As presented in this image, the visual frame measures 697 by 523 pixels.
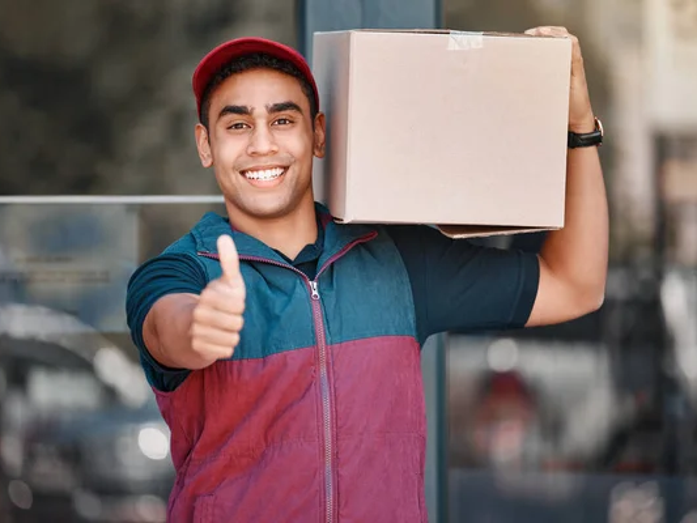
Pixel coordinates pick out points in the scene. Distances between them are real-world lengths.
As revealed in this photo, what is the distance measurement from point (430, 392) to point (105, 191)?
3.82 feet

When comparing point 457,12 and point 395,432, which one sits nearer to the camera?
point 395,432

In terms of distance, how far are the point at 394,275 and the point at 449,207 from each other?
24cm

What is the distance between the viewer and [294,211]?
450 cm

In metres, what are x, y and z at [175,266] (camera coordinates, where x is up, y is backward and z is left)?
(-0.01, -4.19, 0.31)

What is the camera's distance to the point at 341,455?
4159 millimetres

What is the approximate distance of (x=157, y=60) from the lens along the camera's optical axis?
6.97 m

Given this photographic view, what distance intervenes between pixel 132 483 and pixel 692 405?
166cm

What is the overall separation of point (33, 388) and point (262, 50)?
2730 millimetres

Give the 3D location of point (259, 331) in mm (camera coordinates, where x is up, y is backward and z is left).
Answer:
(-126, -4230, 160)

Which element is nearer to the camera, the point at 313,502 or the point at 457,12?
the point at 313,502

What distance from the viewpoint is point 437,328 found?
461 centimetres

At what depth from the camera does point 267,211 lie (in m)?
4.35

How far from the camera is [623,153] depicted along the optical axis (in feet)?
22.7

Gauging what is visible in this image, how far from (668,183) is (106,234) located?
1.66m

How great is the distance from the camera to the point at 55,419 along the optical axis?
22.7 ft

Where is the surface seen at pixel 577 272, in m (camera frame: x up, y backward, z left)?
(-0.02, -4.67, -0.45)

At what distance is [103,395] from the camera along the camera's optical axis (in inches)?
273

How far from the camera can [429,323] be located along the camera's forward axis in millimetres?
4587

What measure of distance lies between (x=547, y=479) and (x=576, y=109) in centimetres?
247
